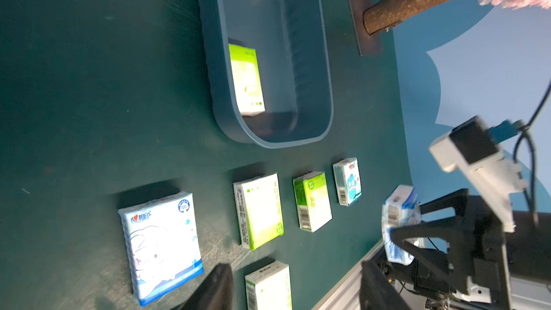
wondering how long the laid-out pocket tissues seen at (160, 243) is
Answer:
A ruler laid along the laid-out pocket tissues seen at (160, 243) would read about 7.3 cm.
